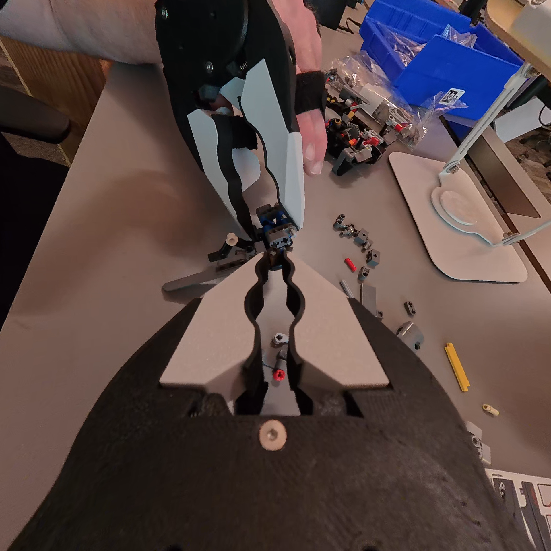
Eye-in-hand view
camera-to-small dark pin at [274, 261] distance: 151 mm
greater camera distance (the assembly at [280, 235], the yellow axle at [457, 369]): The yellow axle
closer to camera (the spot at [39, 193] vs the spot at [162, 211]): The spot at [162, 211]
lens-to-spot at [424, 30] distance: 525 mm
